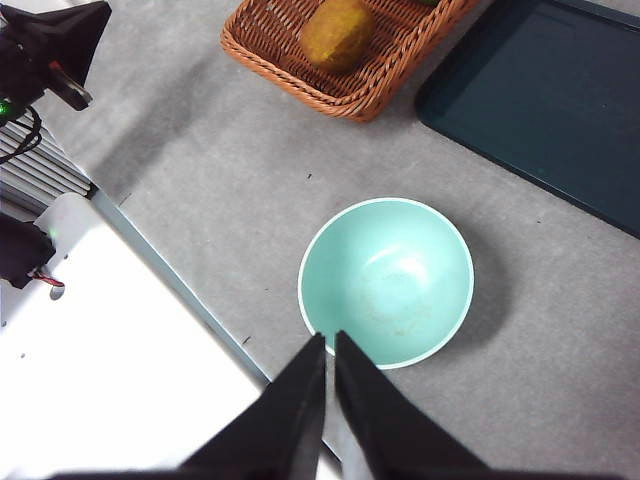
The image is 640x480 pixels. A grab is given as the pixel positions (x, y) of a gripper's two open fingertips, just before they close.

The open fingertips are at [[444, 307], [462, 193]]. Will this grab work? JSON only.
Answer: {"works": false, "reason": "slips"}

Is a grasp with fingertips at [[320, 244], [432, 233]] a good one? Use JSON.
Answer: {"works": false, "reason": "finger_hits_object"}

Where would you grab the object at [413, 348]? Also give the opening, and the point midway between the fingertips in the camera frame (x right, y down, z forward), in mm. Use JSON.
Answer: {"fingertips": [[404, 274], [467, 231]], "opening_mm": 54, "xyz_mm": [77, 10, 322]}

